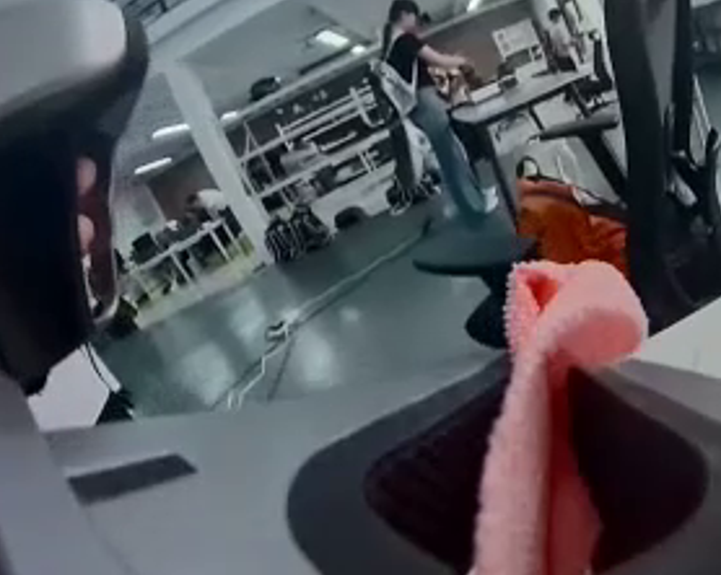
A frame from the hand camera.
Give the depth of the spot at (294, 281) relative to the camera.
That's 382.1 cm.

Distance of the spot at (641, 247) from the lens?
I'd say 45.8 cm.

From the camera's point of view, how much farther is the spot at (234, 363) than the spot at (660, 249)?
256.4 cm.

